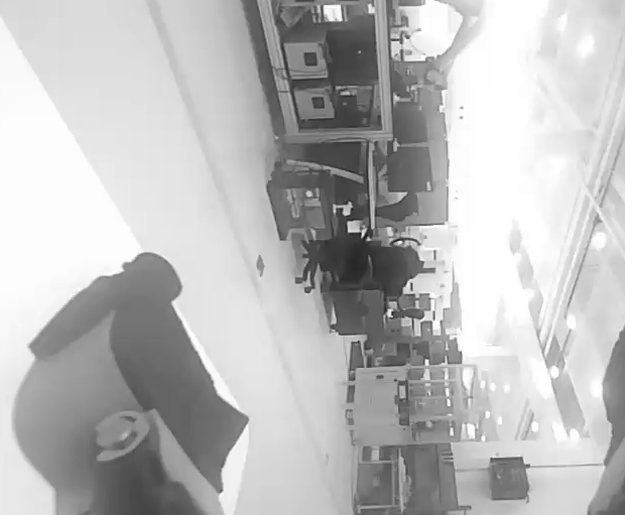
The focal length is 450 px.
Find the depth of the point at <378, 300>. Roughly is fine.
17 feet
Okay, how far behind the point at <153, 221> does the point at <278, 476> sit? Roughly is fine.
4 feet
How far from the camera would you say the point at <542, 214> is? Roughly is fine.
20 feet
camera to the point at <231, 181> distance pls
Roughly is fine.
9 feet
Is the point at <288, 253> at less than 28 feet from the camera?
yep
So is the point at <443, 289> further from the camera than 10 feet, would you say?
yep
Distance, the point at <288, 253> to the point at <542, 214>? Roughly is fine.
14 feet
